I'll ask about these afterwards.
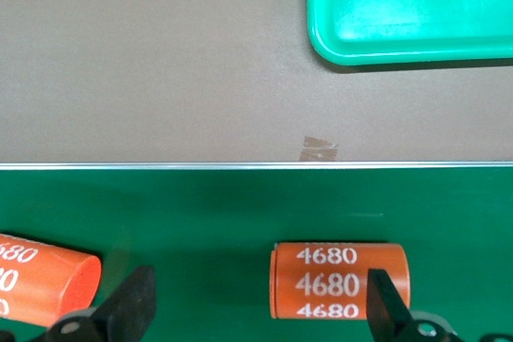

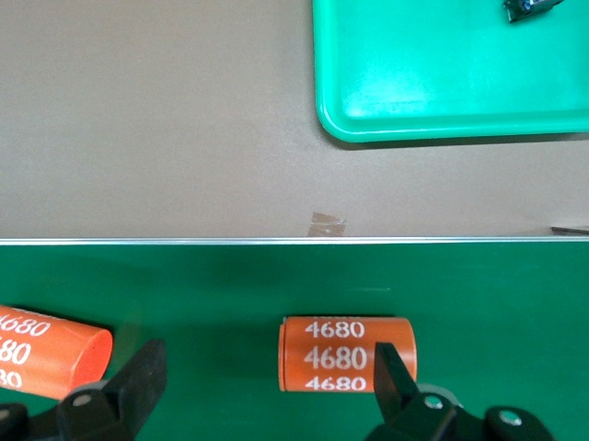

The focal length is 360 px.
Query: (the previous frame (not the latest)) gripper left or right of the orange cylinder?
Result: right
